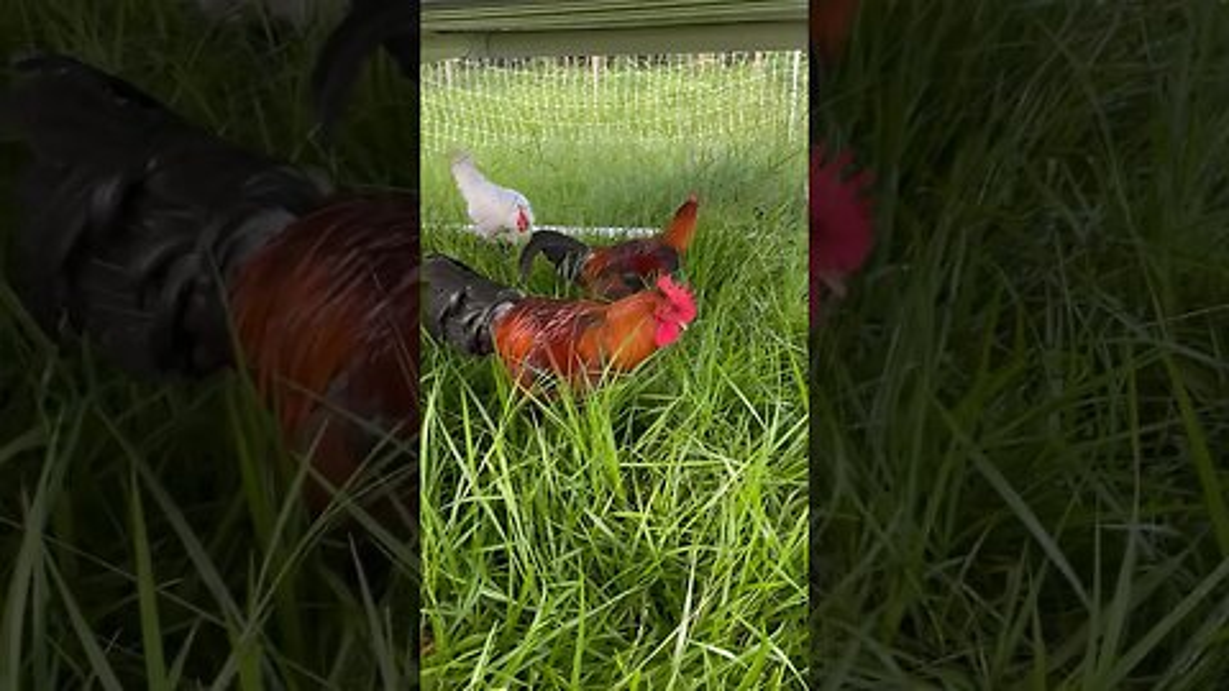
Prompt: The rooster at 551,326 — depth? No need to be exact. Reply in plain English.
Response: It's 13 feet away.

